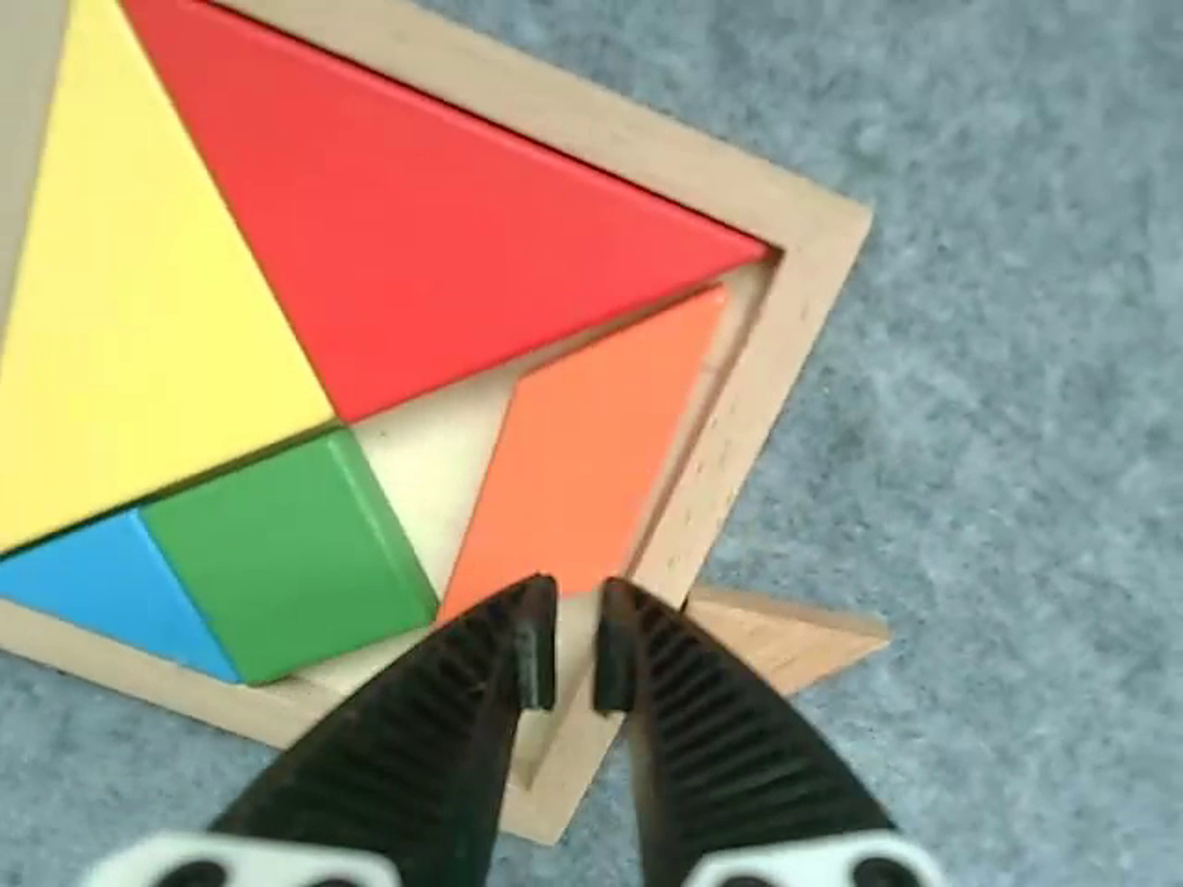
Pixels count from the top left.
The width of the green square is 1.4 inches.
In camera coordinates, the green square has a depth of 5.4 inches.
